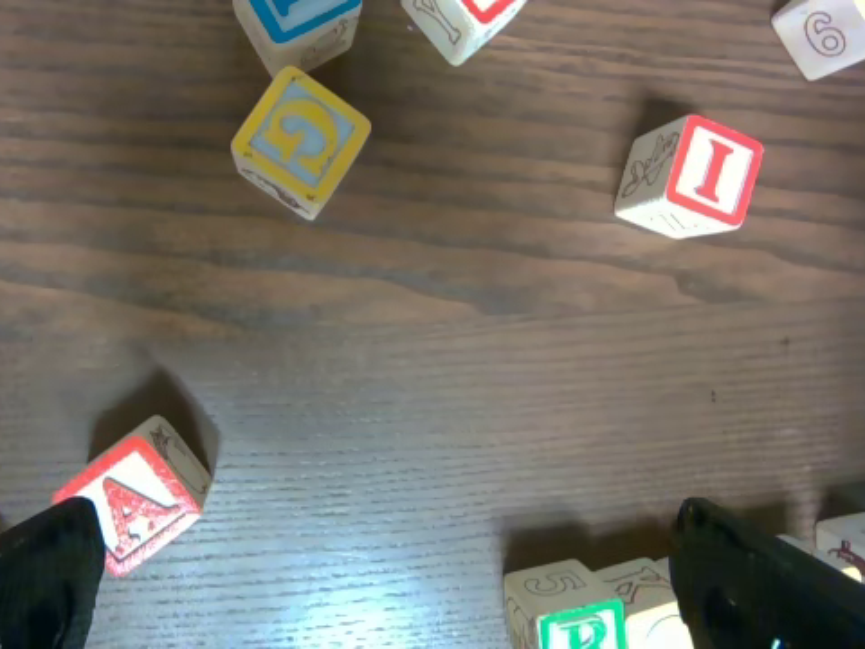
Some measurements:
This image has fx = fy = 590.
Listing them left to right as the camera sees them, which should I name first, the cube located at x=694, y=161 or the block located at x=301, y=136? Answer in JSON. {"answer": "the block"}
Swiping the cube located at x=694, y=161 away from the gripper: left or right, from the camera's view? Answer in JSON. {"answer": "right"}
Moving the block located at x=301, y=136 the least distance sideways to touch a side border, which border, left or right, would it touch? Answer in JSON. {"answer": "left"}
